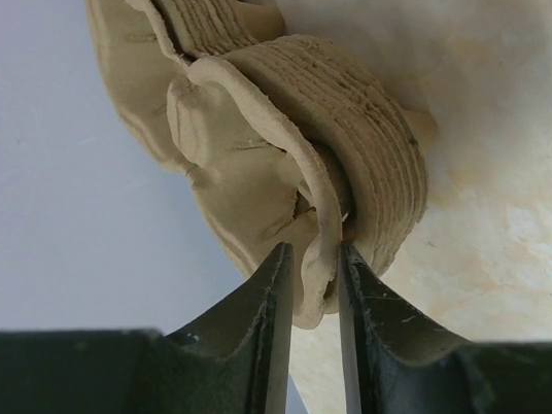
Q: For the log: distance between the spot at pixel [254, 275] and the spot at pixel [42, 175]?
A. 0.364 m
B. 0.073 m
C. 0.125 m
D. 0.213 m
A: A
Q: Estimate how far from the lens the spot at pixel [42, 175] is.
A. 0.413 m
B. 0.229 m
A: A
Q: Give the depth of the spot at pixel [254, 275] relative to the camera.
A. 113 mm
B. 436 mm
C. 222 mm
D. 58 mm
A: A
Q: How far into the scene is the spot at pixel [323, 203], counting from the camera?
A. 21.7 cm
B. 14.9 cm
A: B
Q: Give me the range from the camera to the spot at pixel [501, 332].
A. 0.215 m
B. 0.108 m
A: A
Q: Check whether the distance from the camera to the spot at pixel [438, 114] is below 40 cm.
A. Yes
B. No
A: A
